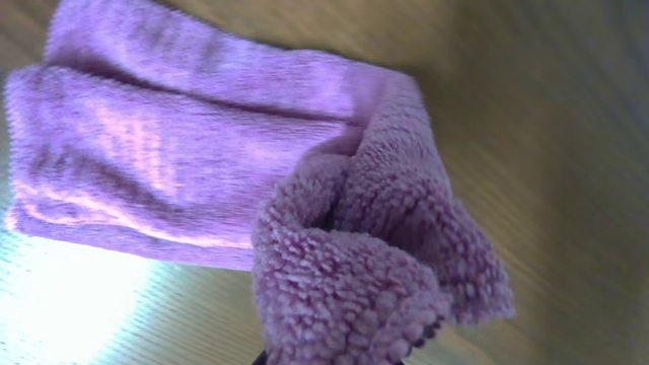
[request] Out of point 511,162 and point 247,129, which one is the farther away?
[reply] point 511,162
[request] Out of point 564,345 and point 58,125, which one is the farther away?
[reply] point 564,345
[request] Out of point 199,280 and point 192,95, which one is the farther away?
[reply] point 199,280
